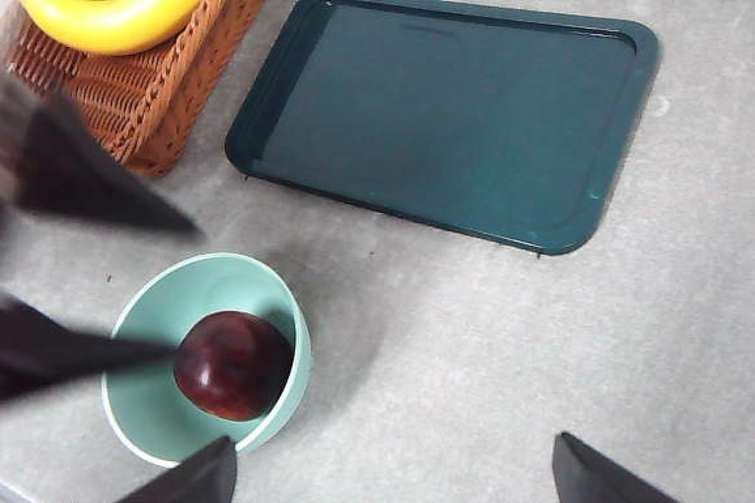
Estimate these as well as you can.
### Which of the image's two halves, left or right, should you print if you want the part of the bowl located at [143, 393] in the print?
left

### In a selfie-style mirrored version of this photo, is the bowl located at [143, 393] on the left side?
no

